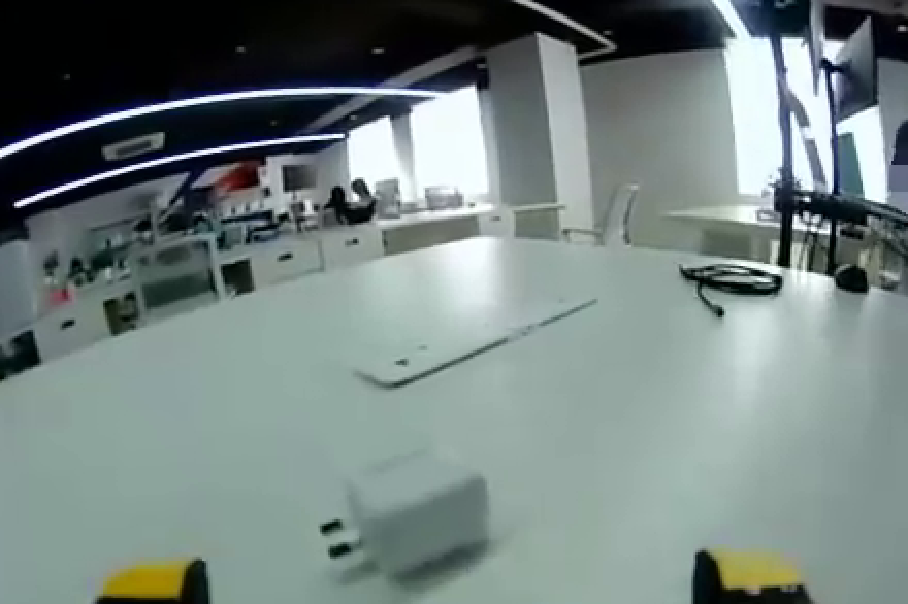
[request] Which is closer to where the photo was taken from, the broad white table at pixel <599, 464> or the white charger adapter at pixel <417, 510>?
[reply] the white charger adapter
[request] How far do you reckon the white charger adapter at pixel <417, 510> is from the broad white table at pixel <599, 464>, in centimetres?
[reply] 10.8 cm
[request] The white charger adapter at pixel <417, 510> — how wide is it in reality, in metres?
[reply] 0.049 m
